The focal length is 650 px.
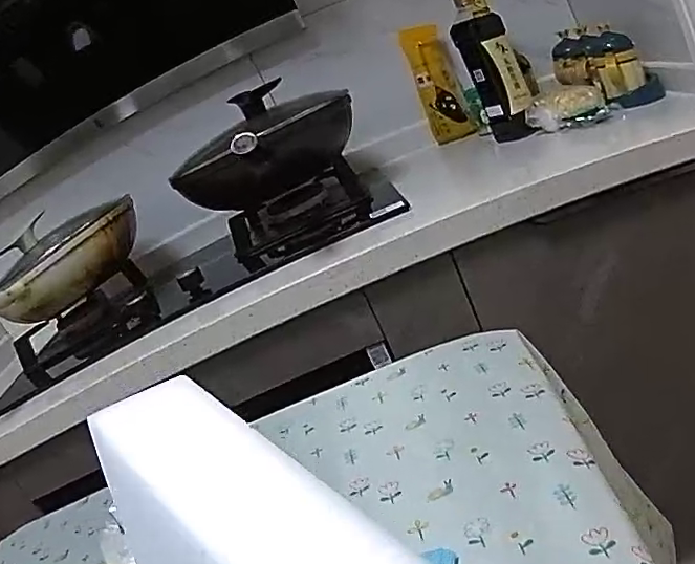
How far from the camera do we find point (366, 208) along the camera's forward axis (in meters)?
0.969

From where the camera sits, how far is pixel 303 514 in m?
0.128

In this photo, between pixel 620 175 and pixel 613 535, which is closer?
pixel 613 535

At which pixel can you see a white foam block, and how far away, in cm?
[279, 558], 11.8 cm

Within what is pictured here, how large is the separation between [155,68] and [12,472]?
0.790 metres

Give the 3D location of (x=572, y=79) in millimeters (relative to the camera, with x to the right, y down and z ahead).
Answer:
(401, -390, 1108)

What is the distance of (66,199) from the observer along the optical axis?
52.22 inches

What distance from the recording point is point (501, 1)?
126.1 centimetres

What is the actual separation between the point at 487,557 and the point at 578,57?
99.4 centimetres

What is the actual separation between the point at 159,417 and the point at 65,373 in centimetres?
86.9

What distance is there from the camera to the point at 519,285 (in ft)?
2.710

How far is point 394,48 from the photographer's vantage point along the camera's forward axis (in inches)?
50.34

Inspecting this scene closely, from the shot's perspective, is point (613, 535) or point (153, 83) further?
point (153, 83)

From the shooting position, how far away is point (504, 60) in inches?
40.13

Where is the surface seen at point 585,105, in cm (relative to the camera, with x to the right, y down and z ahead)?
(37.1, -29.9, 97.2)

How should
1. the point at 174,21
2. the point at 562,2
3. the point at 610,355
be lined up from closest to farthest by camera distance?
the point at 610,355, the point at 174,21, the point at 562,2

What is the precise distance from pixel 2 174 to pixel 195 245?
457 millimetres

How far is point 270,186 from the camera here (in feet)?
3.277
